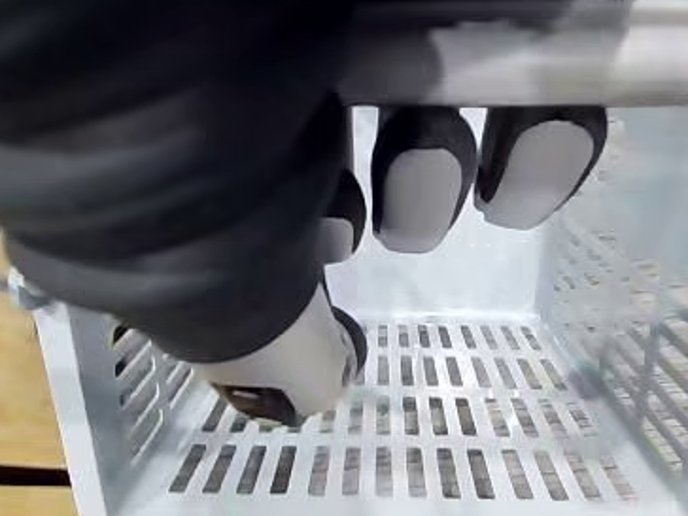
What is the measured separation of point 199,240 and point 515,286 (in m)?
0.374

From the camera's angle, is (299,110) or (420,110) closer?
(299,110)

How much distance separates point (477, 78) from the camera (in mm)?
81

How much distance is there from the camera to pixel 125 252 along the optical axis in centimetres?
6.2

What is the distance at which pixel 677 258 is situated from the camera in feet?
0.788

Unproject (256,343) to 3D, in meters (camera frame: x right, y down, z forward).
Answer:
(-0.012, 0.012, 0.080)

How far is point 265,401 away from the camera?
0.101 m

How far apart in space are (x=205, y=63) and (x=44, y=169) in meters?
0.021

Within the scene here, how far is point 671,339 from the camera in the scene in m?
0.244

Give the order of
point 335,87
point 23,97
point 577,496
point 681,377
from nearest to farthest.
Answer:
point 23,97
point 335,87
point 681,377
point 577,496

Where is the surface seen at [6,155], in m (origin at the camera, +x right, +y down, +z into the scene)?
(-0.033, -0.010, 0.055)

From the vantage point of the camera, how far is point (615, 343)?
0.285 meters

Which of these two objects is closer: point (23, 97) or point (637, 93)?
point (23, 97)

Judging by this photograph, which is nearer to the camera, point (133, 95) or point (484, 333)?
point (133, 95)

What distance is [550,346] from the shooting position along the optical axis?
1.164 ft

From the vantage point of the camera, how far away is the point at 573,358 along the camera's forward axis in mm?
328

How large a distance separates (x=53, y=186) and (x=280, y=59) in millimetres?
26

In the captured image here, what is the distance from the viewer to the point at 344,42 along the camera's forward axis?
0.216 ft

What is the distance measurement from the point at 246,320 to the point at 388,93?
3.7 centimetres

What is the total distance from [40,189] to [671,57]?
81 millimetres

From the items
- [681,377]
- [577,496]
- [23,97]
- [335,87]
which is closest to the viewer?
[23,97]

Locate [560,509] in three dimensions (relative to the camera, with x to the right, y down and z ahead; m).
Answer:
(0.110, 0.129, 0.301)
